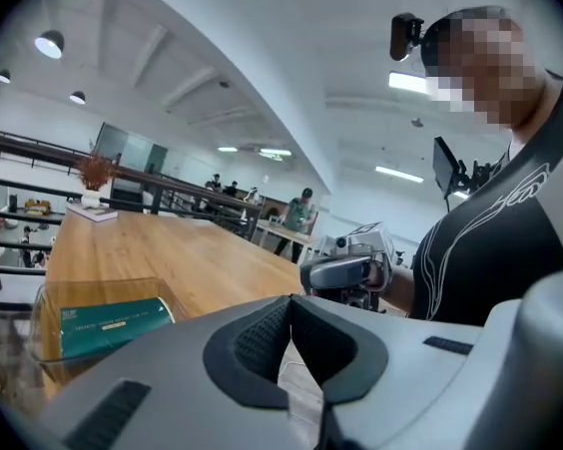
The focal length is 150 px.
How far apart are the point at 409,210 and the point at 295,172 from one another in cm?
436.1

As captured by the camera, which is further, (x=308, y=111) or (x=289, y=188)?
(x=289, y=188)

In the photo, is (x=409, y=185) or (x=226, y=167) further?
(x=226, y=167)

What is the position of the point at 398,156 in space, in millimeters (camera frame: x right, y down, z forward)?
(3218, -1891, 3294)

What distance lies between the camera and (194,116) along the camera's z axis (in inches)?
182.90

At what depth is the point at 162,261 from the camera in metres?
0.444

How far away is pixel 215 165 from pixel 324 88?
5728 millimetres

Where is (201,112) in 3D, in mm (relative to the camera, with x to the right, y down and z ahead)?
(-2905, -4015, 4300)

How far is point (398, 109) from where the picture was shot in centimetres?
195.3

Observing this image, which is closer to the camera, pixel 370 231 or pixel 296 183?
pixel 370 231

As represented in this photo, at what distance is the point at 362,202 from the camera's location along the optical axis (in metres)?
4.810

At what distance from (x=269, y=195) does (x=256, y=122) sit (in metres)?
2.884

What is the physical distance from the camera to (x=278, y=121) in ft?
6.043

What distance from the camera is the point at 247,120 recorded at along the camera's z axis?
423.4 centimetres

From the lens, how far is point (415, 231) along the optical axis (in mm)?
3970

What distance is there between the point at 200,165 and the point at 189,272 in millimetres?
7503

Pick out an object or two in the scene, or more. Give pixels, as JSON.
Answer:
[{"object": "holder", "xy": [55, 299]}, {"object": "tissue pack", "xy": [112, 324]}]

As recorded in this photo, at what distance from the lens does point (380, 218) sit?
4.533 metres
